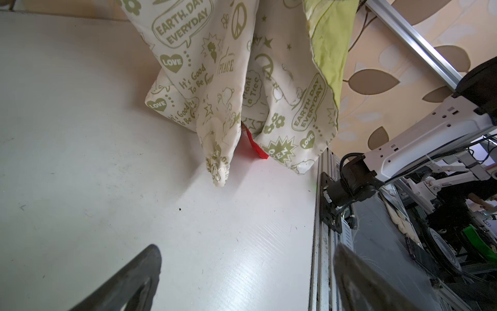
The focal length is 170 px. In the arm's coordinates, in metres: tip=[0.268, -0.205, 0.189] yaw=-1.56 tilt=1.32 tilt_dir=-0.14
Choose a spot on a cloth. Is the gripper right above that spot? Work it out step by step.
Cloth: at (240, 72)
Where the gripper would land: (169, 306)
Offset right in the image ≈ -0.021 m (measured parallel to the ground, though from here the point appears right of the landing spot)
Offset up in the image ≈ 0.154 m
Image right, in the arm's axes = (cos(yaw), sin(yaw)) = (cos(-1.56), sin(-1.56)) = (0.011, -1.000)
Image up, in the arm's axes = (-sin(yaw), cos(yaw)) = (1.000, 0.011)
Move = offset right × image right + offset up × image up = -0.021 × (0.011, -1.000) + 0.154 × (1.000, 0.011) = (0.154, 0.023) m
Goal = tip + move = (0.268, -0.205) + (0.154, 0.023) = (0.422, -0.182) m
Distance to move = √(0.154² + 0.023²) = 0.156 m
Lined up (within 0.02 m)? 0.156 ≥ 0.02, so no
